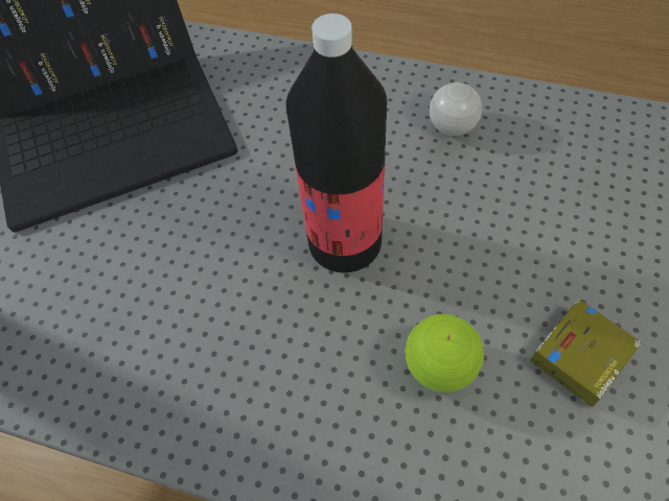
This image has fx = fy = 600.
Tell me the distance from the viewpoint to the box at (585, 353).
a. 17.6 centimetres
b. 32.7 centimetres
c. 60.8 centimetres
d. 113.3 centimetres
c
Give me the depth of the ball at (455, 109).
a. 51.0 centimetres
b. 74.5 centimetres
b
If you stretched a string from the box at (585, 353) straight to the bottle at (339, 148), how long would it be?
a. 32.8 centimetres
b. 19.4 centimetres
a
How far away from the viewer does point (99, 106) sit?
a. 51.5 centimetres
b. 221.3 centimetres
c. 136.2 centimetres
d. 83.8 centimetres
d
camera to the laptop at (98, 104) longer than camera to the bottle at (339, 148)?
a. Yes
b. No
a
What distance is there between point (16, 89) and the laptop at (98, 104)?
a. 6.9 centimetres
b. 11.1 centimetres
b
Kindly provide the distance between point (78, 206) and the ball at (455, 109).
a. 115.0 centimetres
b. 74.7 centimetres
c. 48.5 centimetres
c
I'd like the distance from the camera to point (88, 166).
a. 50.5 centimetres
b. 78.6 centimetres
b
